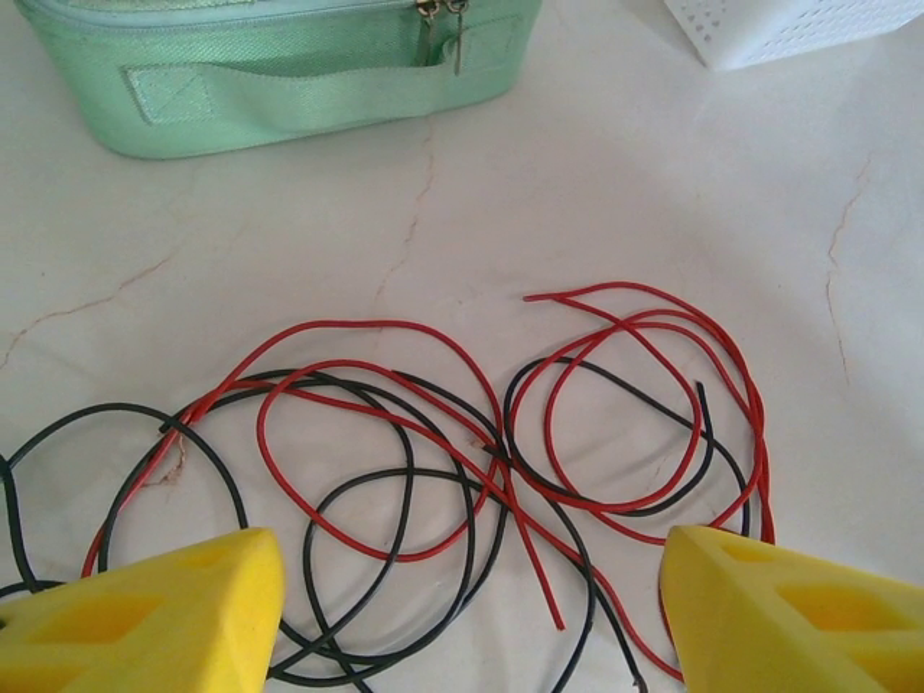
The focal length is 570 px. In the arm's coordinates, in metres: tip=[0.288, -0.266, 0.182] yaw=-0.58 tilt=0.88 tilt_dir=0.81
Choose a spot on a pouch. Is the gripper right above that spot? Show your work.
Pouch: pixel (290, 85)
Where the gripper would land: (392, 578)
Offset right in the image ≈ -0.060 m
Offset up in the image ≈ 0.207 m
Image right, in the arm's axes = (cos(yaw), sin(yaw)) = (cos(-0.58), sin(-0.58)) = (0.836, -0.548)
Image up, in the arm's axes = (-sin(yaw), cos(yaw)) = (0.548, 0.836)
Move = offset right · image right + offset up · image up = -0.060 · (0.836, -0.548) + 0.207 · (0.548, 0.836) = (0.063, 0.206) m
Target = tip + move = (0.288, -0.266) + (0.063, 0.206) = (0.351, -0.060) m
Distance to move = √(0.063² + 0.206²) = 0.215 m
Lined up (within 0.02 m)? 0.215 ≥ 0.02, so no
